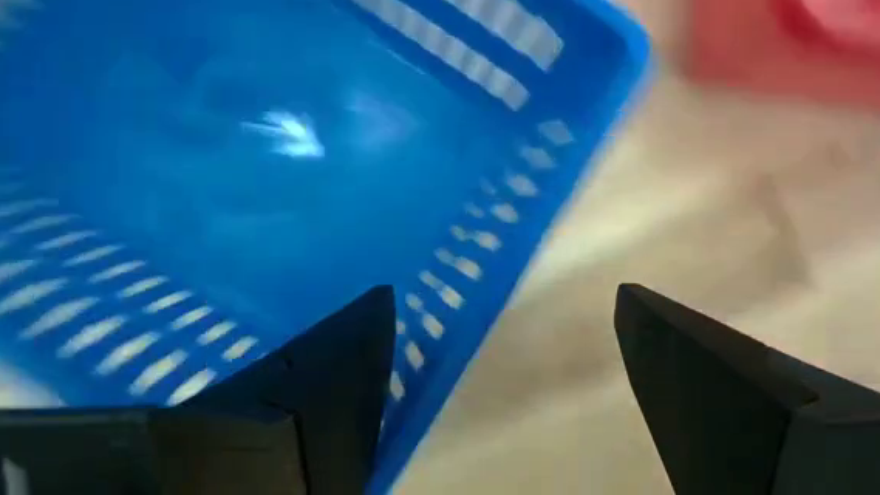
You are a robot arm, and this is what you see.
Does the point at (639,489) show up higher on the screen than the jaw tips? No.
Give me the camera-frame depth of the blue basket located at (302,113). 142 mm.
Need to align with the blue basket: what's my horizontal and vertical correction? Left: 55 mm, then up: 36 mm.
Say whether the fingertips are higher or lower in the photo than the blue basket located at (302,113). Lower.
